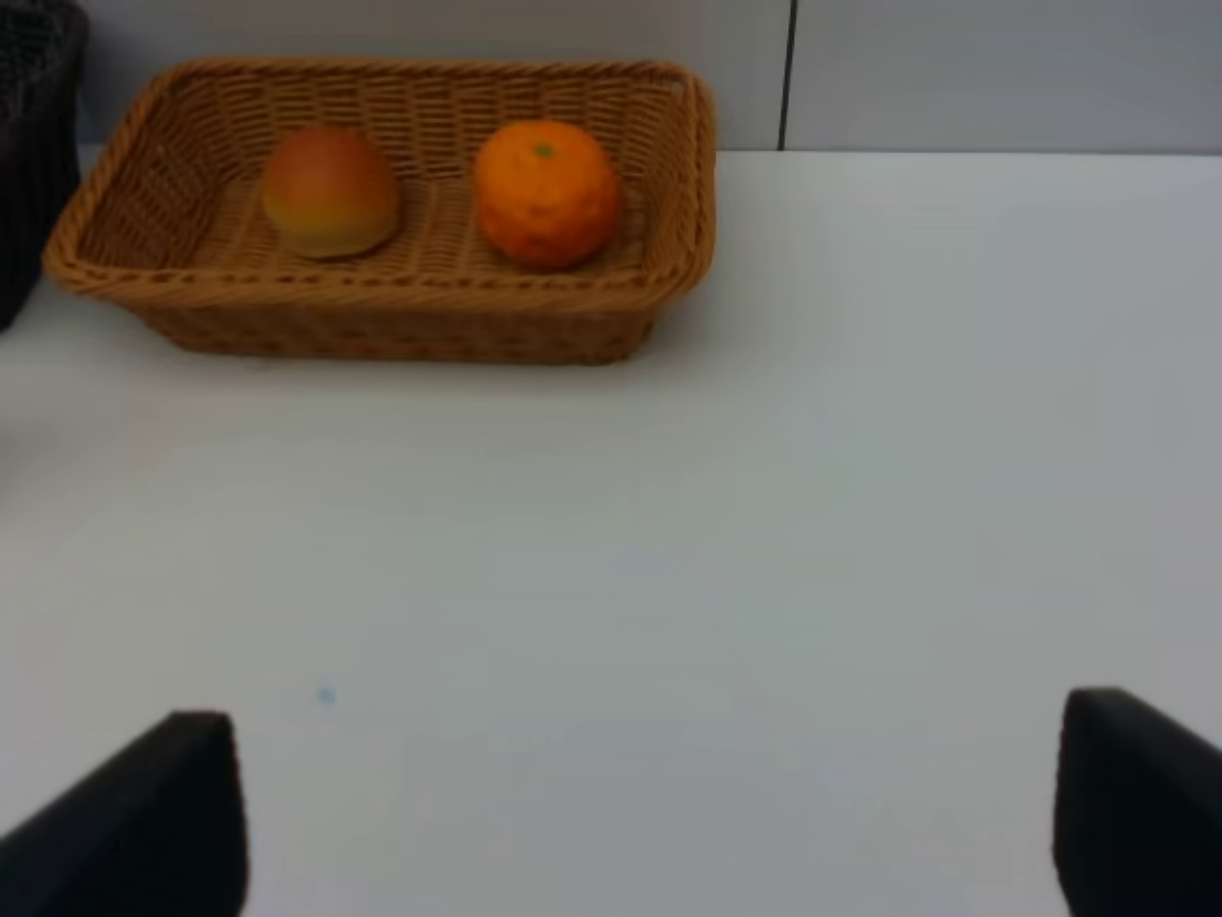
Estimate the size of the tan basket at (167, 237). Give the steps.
Real span ≈ 29.5 cm
Edges: (70, 204), (713, 214)
Span in the image = sqrt((713 - 70)^2 + (214 - 204)^2) = 643 px
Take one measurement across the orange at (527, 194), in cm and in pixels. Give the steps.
Real span ≈ 6.9 cm
Edges: (476, 194), (619, 194)
Span in the image = 619 - 476 = 143 px
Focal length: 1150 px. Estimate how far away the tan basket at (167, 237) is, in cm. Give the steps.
Distance from the camera = focal length * real span / span in the image = 1150 * 29.5 / 643 = 52.8 cm
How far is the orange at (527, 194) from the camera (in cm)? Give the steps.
Distance from the camera = focal length * real span / span in the image = 1150 * 6.9 / 143 = 55.5 cm
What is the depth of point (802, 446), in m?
0.506
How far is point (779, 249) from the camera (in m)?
0.602
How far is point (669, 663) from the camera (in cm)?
43.3
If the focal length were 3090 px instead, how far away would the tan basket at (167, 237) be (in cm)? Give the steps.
Distance from the camera = focal length * real span / span in the image = 3090 * 29.5 / 643 = 141.8 cm
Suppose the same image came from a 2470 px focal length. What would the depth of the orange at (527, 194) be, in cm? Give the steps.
Distance from the camera = focal length * real span / span in the image = 2470 * 6.9 / 143 = 119.2 cm
